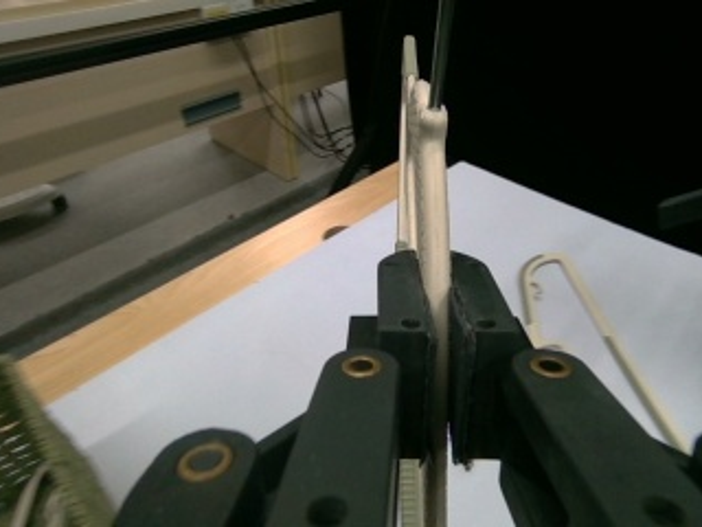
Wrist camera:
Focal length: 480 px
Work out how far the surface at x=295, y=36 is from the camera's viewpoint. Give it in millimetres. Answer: roughly 1645 mm
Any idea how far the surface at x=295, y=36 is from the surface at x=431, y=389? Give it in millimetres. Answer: roughly 1768 mm
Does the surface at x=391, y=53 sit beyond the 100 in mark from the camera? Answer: no
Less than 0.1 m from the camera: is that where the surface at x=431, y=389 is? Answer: yes
